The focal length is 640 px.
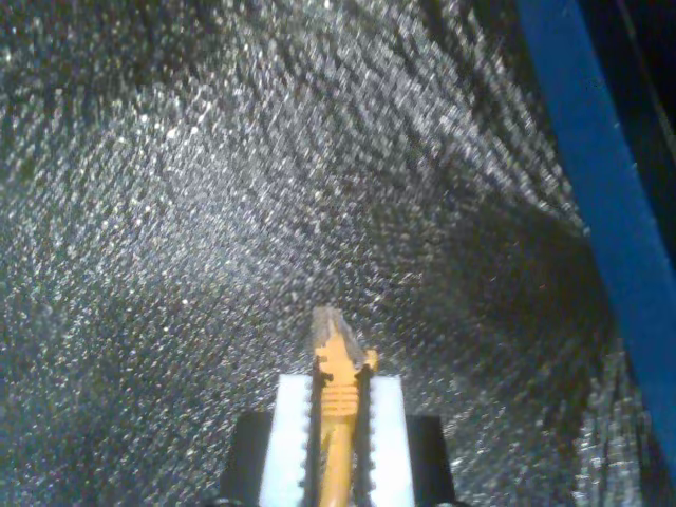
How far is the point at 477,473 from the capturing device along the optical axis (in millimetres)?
360

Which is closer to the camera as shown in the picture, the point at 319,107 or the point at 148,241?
the point at 148,241

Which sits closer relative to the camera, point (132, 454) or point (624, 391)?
point (132, 454)

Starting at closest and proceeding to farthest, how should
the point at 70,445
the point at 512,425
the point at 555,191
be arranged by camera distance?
the point at 70,445
the point at 512,425
the point at 555,191

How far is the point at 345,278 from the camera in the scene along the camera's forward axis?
0.377m

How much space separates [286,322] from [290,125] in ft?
0.393

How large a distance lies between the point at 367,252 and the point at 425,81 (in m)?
0.120

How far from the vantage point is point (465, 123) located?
16.25 inches

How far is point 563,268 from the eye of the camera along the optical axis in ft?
1.328

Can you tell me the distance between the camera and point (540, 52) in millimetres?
473

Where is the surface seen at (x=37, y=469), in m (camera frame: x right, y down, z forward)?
(-0.155, 0.110, 0.326)

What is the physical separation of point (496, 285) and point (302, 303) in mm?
120

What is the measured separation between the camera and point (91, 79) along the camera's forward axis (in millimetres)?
372

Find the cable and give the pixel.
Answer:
(338, 424)

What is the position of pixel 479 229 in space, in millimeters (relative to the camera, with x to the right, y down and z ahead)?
(83, -13, 400)

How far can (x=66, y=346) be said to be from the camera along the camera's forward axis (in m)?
0.341

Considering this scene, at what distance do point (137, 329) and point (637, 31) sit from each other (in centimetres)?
39.6

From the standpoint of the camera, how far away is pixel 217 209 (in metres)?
0.371
